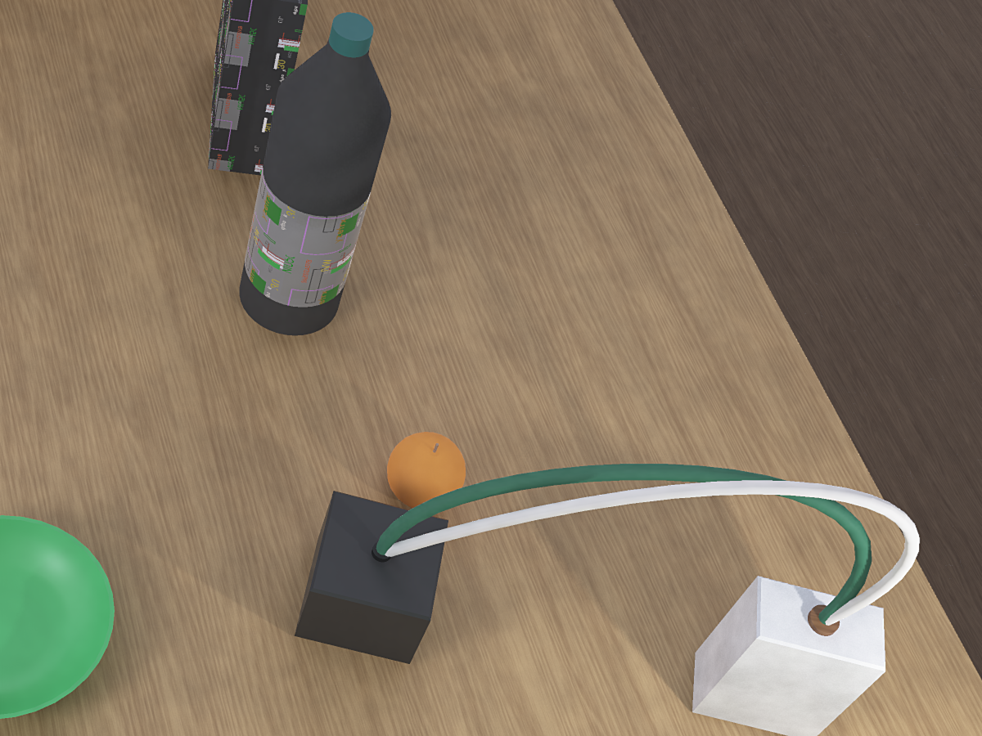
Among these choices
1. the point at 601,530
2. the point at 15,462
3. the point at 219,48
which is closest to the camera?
the point at 15,462

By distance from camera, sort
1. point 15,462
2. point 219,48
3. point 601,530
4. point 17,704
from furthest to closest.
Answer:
1. point 219,48
2. point 601,530
3. point 15,462
4. point 17,704

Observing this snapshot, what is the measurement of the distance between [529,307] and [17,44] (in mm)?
543

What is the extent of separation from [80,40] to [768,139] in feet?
5.847

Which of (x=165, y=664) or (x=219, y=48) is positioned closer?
(x=165, y=664)

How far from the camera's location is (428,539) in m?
1.069

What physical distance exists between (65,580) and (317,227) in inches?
12.98

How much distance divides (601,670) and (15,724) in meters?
0.438

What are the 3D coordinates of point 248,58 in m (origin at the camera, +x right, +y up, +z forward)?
(-0.207, 0.264, 1.274)

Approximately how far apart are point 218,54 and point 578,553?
0.572 meters

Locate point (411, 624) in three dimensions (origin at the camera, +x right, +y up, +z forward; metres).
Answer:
(-0.058, -0.186, 1.083)

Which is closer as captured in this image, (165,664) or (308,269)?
(165,664)

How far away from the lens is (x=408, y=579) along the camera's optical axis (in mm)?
1089

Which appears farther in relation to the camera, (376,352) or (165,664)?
(376,352)

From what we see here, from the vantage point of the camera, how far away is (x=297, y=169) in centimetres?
113.5

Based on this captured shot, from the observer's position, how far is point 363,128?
3.650 feet

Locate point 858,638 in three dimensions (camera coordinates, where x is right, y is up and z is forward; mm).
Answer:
(268, -197, 1089)

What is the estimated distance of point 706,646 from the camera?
3.860 feet

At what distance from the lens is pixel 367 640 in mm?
1111

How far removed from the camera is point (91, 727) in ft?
3.420

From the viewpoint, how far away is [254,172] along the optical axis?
4.544ft

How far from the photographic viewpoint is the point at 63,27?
56.65 inches

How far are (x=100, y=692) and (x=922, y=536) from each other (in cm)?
169.9
